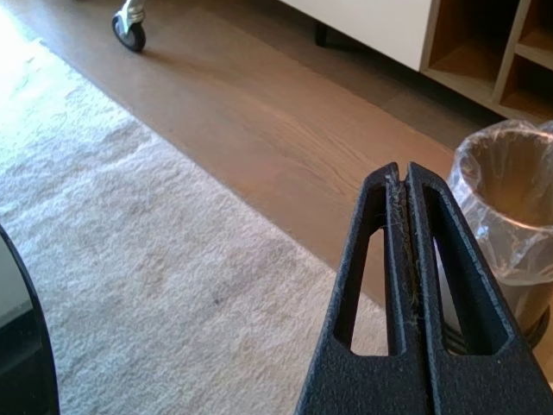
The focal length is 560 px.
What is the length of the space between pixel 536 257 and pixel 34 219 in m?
0.886

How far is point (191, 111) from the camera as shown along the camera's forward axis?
1322mm

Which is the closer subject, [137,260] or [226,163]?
[137,260]

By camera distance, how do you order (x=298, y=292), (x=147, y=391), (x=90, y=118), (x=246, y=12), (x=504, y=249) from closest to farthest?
(x=504, y=249)
(x=147, y=391)
(x=298, y=292)
(x=90, y=118)
(x=246, y=12)

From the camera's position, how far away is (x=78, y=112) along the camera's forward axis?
1323 mm

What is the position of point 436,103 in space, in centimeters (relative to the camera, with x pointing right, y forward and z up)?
(39.1, 132.7, 25.4)

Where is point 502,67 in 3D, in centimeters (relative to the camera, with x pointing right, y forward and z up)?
(44.6, 105.9, 27.7)

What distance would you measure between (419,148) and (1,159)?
34.34 inches

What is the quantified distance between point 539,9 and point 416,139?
0.377 m

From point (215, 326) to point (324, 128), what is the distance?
551mm

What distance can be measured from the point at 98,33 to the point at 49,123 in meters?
0.388

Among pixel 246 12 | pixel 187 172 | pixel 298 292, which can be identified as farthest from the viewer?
pixel 246 12

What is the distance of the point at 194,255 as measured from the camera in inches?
40.53

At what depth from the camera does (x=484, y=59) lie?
1215mm

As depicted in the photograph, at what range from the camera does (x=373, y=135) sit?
1251mm

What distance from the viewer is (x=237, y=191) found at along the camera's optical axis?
114.4 cm

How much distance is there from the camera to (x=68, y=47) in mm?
1515

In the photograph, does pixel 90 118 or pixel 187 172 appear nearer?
pixel 187 172

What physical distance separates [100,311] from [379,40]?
0.830 metres

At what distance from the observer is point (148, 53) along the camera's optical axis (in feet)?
4.906

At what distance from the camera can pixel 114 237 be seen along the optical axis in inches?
41.96

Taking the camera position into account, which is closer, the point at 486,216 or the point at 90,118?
the point at 486,216

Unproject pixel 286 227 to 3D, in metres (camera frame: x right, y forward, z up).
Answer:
(0.023, 1.074, -0.038)
